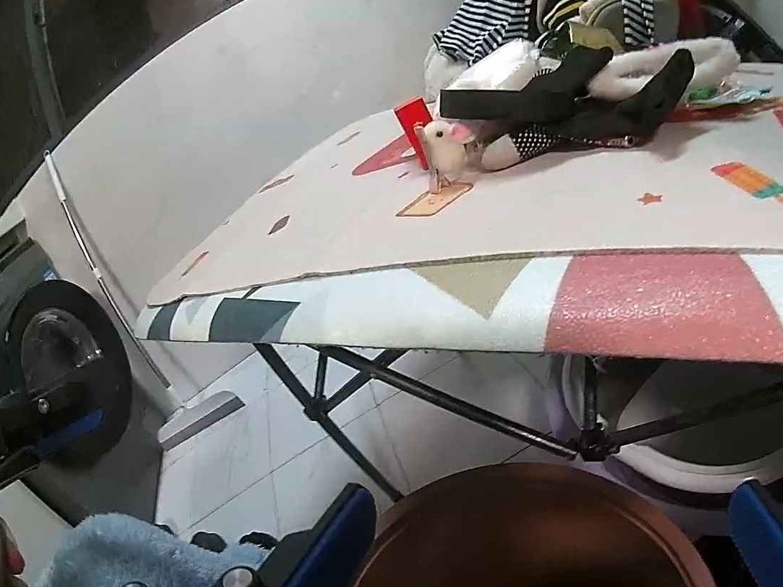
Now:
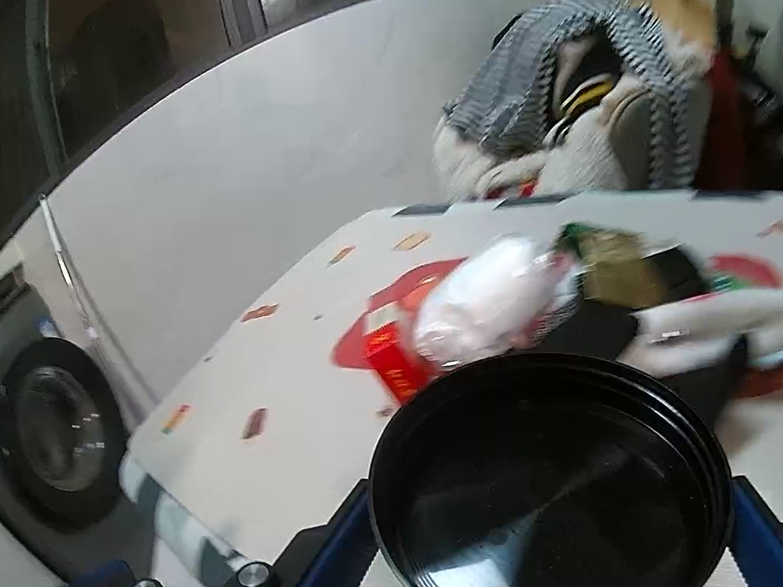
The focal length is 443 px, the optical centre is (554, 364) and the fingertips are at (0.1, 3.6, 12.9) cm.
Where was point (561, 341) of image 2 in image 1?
[549, 82]
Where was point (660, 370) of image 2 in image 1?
[625, 88]
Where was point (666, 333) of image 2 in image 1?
[629, 70]
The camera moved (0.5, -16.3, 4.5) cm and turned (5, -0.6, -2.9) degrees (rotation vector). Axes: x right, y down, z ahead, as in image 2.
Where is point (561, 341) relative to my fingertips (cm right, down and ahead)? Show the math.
Match in image 1: (549, 82)
Lens distortion: too large to triangulate
Estimated depth ≈ 23.6 cm
Right of the camera = (x - centre x) · depth / focal length = (561 - 554) · 23.6 / 443 = 0.4 cm
Down from the camera = (y - centre y) · depth / focal length = (341 - 364) · 23.6 / 443 = -1.2 cm
From the fingertips = (right, down, depth) - fingertips = (0.4, -1.2, 23.6) - (0.1, 3.6, 12.9) = (0.3, -4.8, 10.7) cm
Between the fingers? no
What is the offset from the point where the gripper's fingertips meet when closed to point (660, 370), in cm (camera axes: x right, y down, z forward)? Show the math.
Match in image 1: (625, 88)
Lens distortion: too large to triangulate
Estimated depth ≈ 22.2 cm
Right of the camera = (x - centre x) · depth / focal length = (660 - 554) · 22.2 / 443 = 5.3 cm
Down from the camera = (y - centre y) · depth / focal length = (370 - 364) · 22.2 / 443 = 0.3 cm
From the fingertips = (right, down, depth) - fingertips = (5.3, 0.3, 22.2) - (0.1, 3.6, 12.9) = (5.2, -3.3, 9.3) cm
Between the fingers? no
